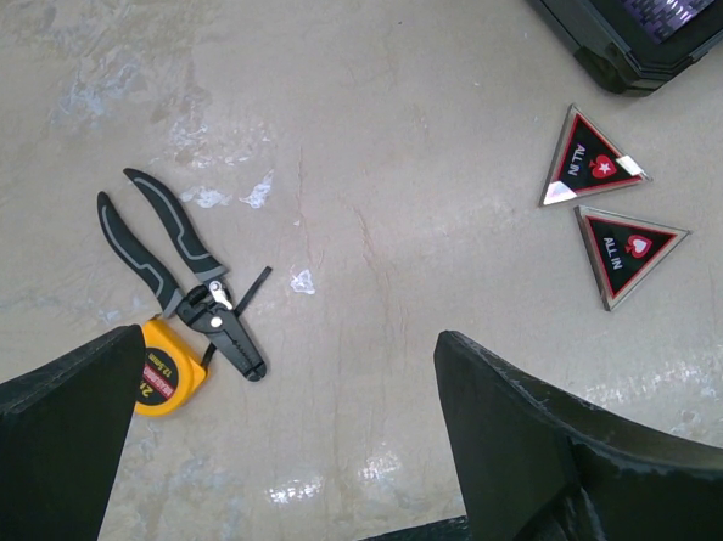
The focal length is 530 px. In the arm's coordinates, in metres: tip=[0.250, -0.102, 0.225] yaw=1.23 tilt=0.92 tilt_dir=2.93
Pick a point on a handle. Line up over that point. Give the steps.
Handle: pixel (195, 254)
Where the gripper would land: (350, 308)
Error right in the picture ≈ -0.107 m
Error up in the picture ≈ 0.036 m
Picture right, in the arm's axes = (cos(yaw), sin(yaw)) = (cos(1.23), sin(1.23)) = (0.334, 0.942)
Picture up, in the arm's axes = (-sin(yaw), cos(yaw)) = (-0.942, 0.334)
Move = error right * picture right + error up * picture up = -0.107 * (0.334, 0.942) + 0.036 * (-0.942, 0.334) = (-0.070, -0.089) m
New position = tip + move = (0.250, -0.102) + (-0.070, -0.089) = (0.180, -0.191) m
Length of the move = sqrt((-0.070)^2 + (-0.089)^2) = 0.113 m
Lined up to begin with (within 0.02 m)? 0.113 >= 0.02, so no
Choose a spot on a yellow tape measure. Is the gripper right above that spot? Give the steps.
Yellow tape measure: pixel (173, 371)
Where the gripper would land: (350, 308)
Error right in the picture ≈ -0.118 m
Error up in the picture ≈ -0.044 m
Picture right, in the arm's axes = (cos(yaw), sin(yaw)) = (cos(1.23), sin(1.23)) = (0.334, 0.942)
Picture up, in the arm's axes = (-sin(yaw), cos(yaw)) = (-0.942, 0.334)
Move = error right * picture right + error up * picture up = -0.118 * (0.334, 0.942) + (-0.044) * (-0.942, 0.334) = (0.002, -0.126) m
New position = tip + move = (0.250, -0.102) + (0.002, -0.126) = (0.252, -0.228) m
Length of the move = sqrt(0.002^2 + (-0.126)^2) = 0.126 m
Lined up (within 0.02 m)? 0.126 >= 0.02, so no
